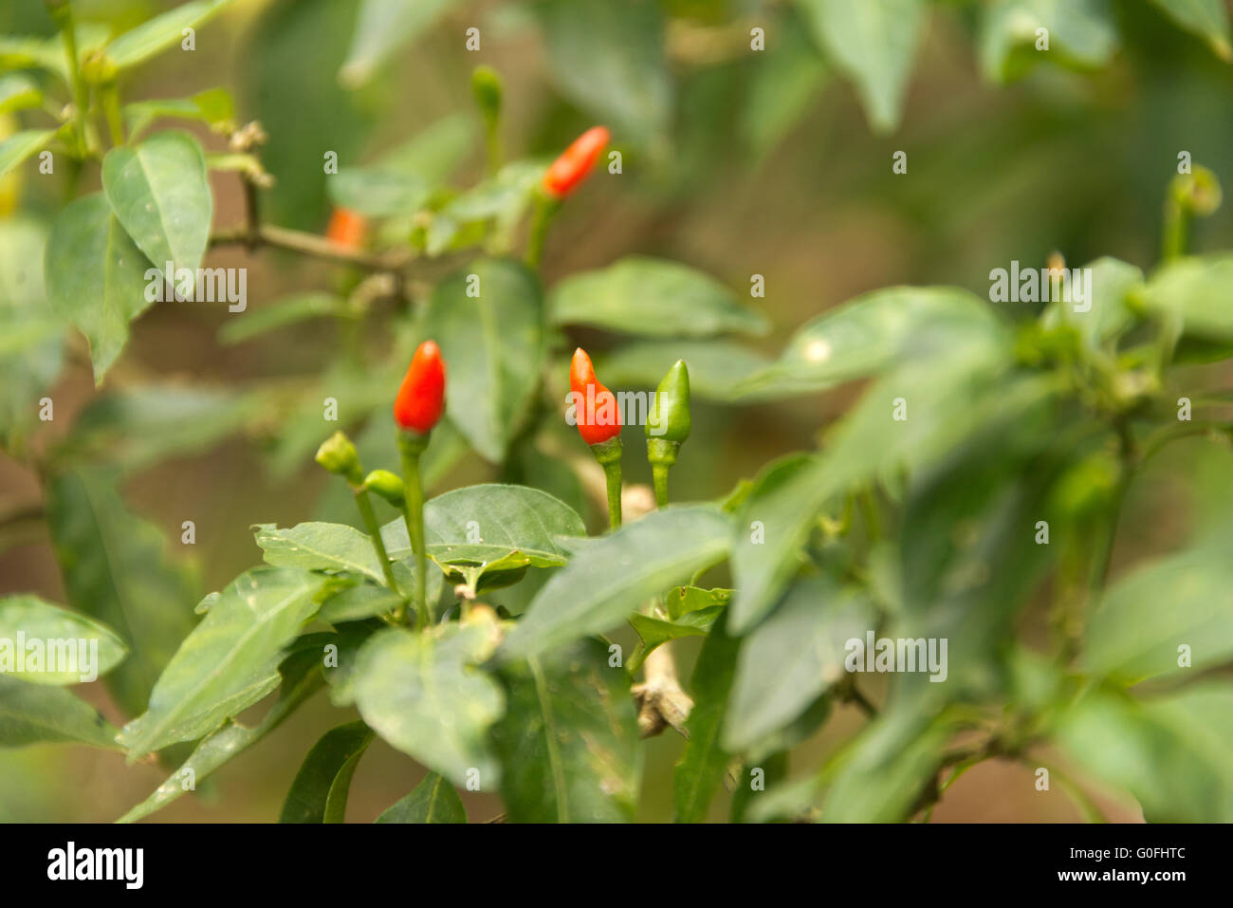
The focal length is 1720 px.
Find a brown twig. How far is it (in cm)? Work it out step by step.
Location: (311, 247)
Edges: (210, 237), (410, 262)
Span in the image = √((410 - 210)² + (262 - 237)²) = 202 px
Real span ≈ 4.7 cm
Depth = focal length · real span / span in the image = 1720 · 4.7 / 202 = 40.0 cm
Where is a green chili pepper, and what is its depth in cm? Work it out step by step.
Location: (667, 426)
Edges: (656, 504), (678, 360)
Span in the image = √((678 - 656)² + (504 - 360)²) = 146 px
Real span ≈ 2.5 cm
Depth = focal length · real span / span in the image = 1720 · 2.5 / 146 = 29.5 cm
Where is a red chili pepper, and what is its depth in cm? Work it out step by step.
Location: (592, 402)
Edges: (576, 349), (604, 440)
Span in the image = √((604 - 576)² + (440 - 349)²) = 95 px
Real span ≈ 1.7 cm
Depth = focal length · real span / span in the image = 1720 · 1.7 / 95 = 30.8 cm
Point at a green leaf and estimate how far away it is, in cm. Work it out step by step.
Location: (868, 460)
Edges: (732, 566), (1006, 352)
Span in the image = √((1006 - 732)² + (566 - 352)²) = 348 px
Real span ≈ 4.7 cm
Depth = focal length · real span / span in the image = 1720 · 4.7 / 348 = 23.2 cm
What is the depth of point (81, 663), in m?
0.290
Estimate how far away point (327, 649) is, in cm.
27.7
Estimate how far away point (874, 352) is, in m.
0.252
